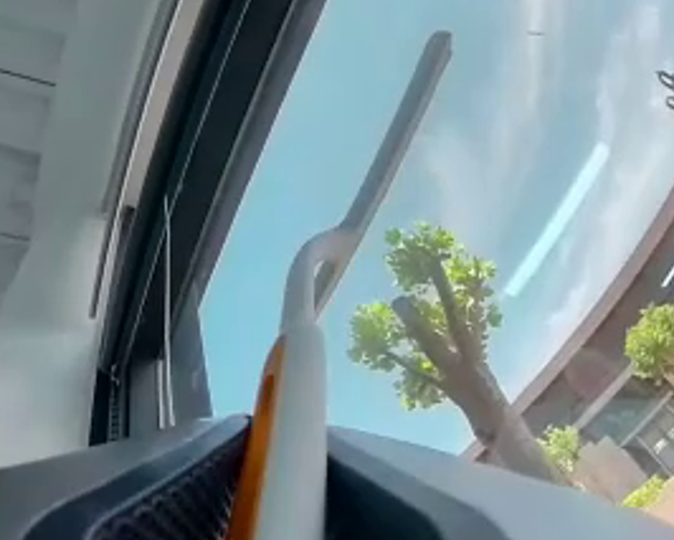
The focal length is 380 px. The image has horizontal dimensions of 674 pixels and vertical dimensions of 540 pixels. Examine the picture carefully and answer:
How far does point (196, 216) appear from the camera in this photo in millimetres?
529

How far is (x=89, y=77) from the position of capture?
969 mm

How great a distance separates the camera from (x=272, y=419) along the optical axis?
0.10 metres

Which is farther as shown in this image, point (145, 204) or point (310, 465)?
point (145, 204)

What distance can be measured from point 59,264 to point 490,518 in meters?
1.08

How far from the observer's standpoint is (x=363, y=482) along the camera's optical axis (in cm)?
7.9

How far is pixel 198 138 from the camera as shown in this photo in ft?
1.46

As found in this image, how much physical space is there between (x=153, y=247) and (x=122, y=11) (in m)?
0.90

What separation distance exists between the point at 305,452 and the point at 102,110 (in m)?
1.29

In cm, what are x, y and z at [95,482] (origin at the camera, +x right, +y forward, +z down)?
(-4.4, 5.9, 4.2)

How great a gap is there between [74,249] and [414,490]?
113.0 cm

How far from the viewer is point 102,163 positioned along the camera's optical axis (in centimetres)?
107.8

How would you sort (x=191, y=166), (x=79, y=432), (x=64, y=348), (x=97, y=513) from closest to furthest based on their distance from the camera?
(x=97, y=513), (x=191, y=166), (x=79, y=432), (x=64, y=348)

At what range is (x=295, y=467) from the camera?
87 millimetres

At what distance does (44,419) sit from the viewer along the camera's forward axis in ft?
1.77

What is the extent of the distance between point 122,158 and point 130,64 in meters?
0.30

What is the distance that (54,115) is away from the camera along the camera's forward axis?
1040 mm

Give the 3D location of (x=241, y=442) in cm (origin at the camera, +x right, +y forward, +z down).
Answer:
(-2.5, 10.0, 4.8)

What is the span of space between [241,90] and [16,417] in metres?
0.66

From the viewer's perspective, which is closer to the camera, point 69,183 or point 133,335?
point 133,335

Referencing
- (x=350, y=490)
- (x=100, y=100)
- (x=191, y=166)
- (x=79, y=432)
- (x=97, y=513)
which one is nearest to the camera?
(x=97, y=513)

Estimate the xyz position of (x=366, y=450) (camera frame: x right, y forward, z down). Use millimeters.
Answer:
(8, 92, 45)

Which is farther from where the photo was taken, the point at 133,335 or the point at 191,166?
the point at 133,335
